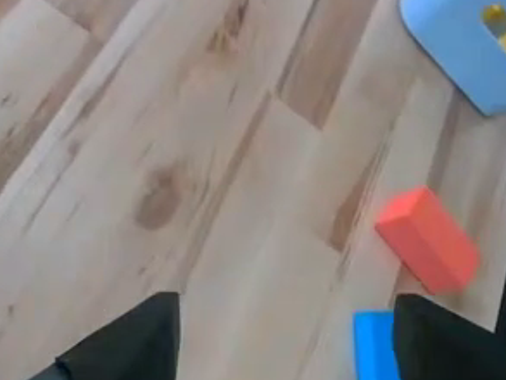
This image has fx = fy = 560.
Whats the length of the red-orange bar @ (420, 230)
(Unit: cm) Answer in a sentence.
From one end to the other, the red-orange bar @ (420, 230) is roughly 6.8 cm.

the red-orange bar @ (420, 230) how wide
(Unit: cm) Answer in a sentence.
The red-orange bar @ (420, 230) has a width of 3.9 cm.

What's the distance to the red-orange bar @ (420, 230) from the camera position in cm? Answer in a sentence.
The distance between the lens and the red-orange bar @ (420, 230) is 33.2 cm.

